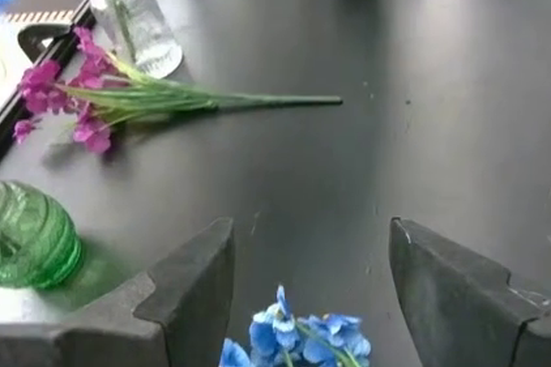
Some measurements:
The arm brings its fingertips to the green vase near x=12, y=240 by translating the gripper 194 mm to the left, 96 mm down and 159 mm forward.
